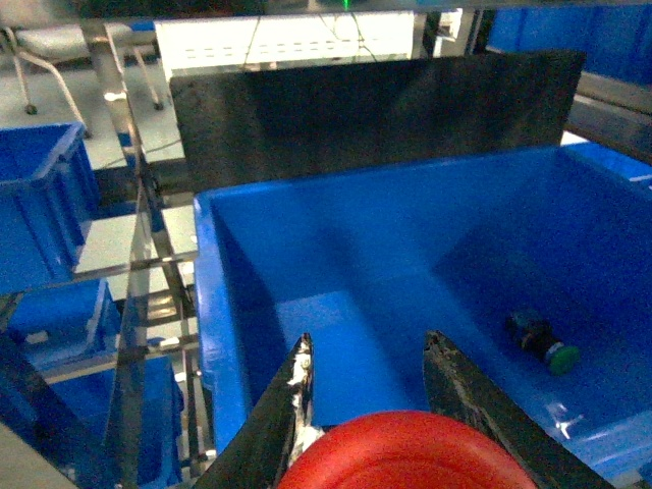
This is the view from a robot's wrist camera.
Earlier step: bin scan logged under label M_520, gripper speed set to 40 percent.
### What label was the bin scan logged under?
M_520

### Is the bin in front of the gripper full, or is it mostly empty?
It is mostly empty.

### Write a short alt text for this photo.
A wrist-camera view of a gripper reaching toward a blue bin with a small dark and green object inside.

### Who's farther from the camera here, the point at (544, 342) or the big blue bin at (220, 305)? Answer in a sentence.
The more distant is the point at (544, 342).

### What's the length of the vector from the point at (544, 342) to the surface at (36, 460)? Tell me briefly.
448mm

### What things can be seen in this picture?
Blue bins, metal rack parts, a dark panel, black gripper fingers, a rounded red object and a small dark object with a green end.

